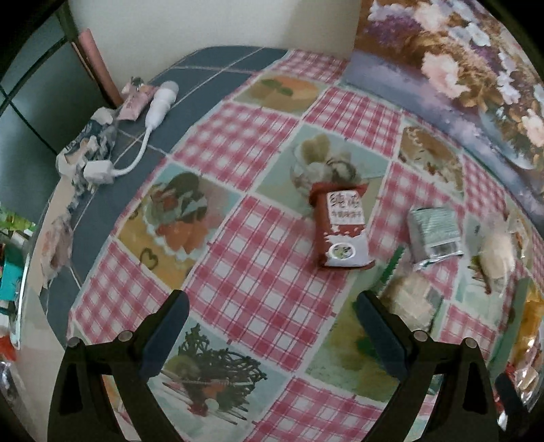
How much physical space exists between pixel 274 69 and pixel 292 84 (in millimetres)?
72

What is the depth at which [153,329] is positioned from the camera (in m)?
0.07

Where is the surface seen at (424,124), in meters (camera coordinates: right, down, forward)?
(0.248, -0.175, 0.234)

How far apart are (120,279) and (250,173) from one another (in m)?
0.19

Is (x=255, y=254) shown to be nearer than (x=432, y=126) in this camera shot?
Yes

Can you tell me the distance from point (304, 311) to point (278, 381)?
0.07m

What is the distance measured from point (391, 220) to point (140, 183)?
296mm

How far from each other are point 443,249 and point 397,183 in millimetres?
91

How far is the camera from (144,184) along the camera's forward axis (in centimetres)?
22.4

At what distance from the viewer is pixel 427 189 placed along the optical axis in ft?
0.63

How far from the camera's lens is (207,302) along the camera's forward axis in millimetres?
171

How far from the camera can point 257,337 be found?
6.23 inches

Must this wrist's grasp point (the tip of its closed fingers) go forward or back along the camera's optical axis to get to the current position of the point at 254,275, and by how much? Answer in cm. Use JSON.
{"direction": "forward", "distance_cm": 4.7}

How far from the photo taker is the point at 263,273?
177 millimetres

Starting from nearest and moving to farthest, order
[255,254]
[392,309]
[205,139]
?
[392,309] < [255,254] < [205,139]

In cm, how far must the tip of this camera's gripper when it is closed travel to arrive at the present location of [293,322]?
5.3

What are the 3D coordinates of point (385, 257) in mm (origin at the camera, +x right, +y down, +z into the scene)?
(107, 23, 173)

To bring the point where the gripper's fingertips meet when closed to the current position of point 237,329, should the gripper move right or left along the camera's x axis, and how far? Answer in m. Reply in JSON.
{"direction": "left", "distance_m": 0.028}

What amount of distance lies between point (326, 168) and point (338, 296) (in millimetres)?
131

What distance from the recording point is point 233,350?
155 millimetres

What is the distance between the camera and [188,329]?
0.16m

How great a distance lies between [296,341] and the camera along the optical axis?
15.5cm

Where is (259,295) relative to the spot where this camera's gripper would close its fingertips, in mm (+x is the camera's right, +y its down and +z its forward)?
(-9, 18, 41)

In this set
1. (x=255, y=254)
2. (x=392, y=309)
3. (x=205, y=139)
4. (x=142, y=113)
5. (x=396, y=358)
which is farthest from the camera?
(x=142, y=113)

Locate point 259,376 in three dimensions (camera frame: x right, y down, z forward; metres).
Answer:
(-0.010, 0.121, 0.145)

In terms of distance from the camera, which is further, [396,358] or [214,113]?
[214,113]

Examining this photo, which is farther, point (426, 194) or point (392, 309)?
point (426, 194)
